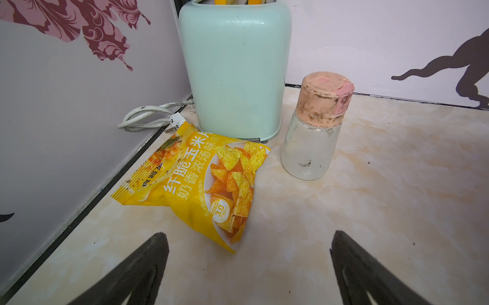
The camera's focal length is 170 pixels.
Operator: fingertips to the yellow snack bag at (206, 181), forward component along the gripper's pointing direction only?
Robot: 7.7 cm from the fingertips.
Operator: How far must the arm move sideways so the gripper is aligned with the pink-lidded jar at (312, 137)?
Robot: 6.9 cm to the right, roughly.
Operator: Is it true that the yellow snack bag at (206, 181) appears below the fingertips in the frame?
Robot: No.
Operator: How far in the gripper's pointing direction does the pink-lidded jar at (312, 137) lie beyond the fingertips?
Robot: The pink-lidded jar at (312, 137) is 10.2 cm ahead.
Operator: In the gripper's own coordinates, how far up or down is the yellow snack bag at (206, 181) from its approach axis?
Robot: The gripper should go 2.1 cm down.
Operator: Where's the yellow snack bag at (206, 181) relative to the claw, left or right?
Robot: Easy: left.
